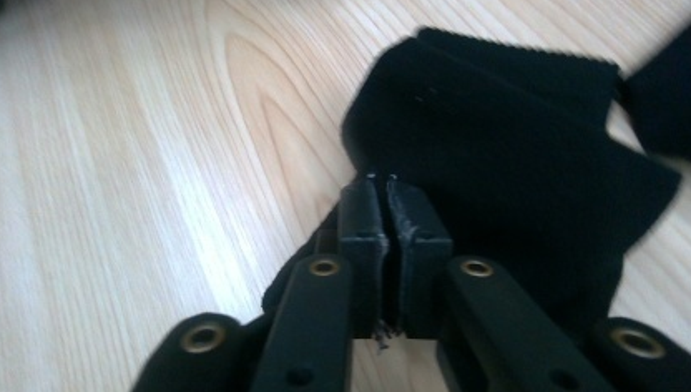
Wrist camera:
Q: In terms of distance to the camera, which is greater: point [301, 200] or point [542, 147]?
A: point [301, 200]
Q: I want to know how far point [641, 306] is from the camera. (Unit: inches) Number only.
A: 4.2
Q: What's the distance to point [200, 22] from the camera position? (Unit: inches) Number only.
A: 6.4
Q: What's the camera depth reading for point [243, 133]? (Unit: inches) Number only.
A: 5.5
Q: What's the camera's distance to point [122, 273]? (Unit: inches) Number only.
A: 4.9
